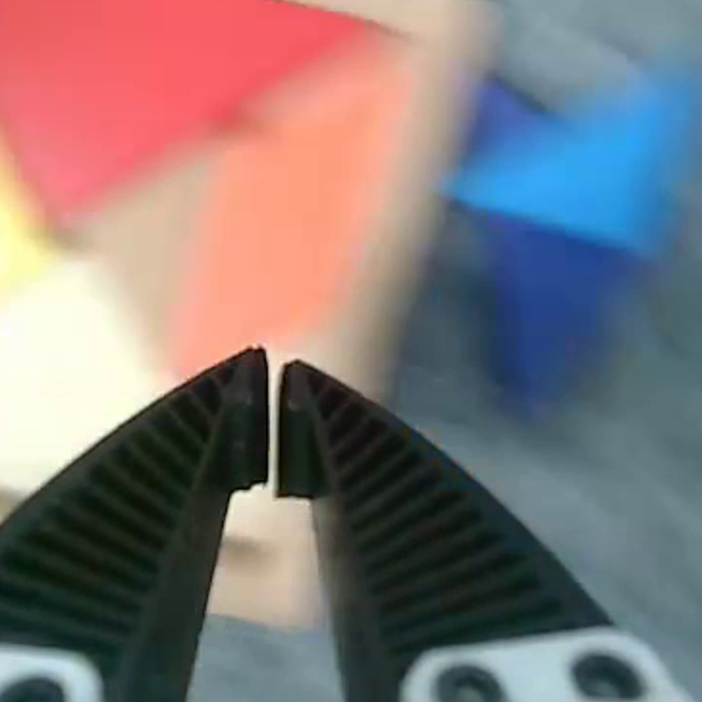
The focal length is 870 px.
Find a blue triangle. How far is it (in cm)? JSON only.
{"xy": [560, 282], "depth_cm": 15.8}
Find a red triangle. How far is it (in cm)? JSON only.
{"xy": [101, 60], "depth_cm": 15.4}
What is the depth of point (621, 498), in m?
0.166
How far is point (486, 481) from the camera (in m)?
0.166
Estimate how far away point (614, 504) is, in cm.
16.6
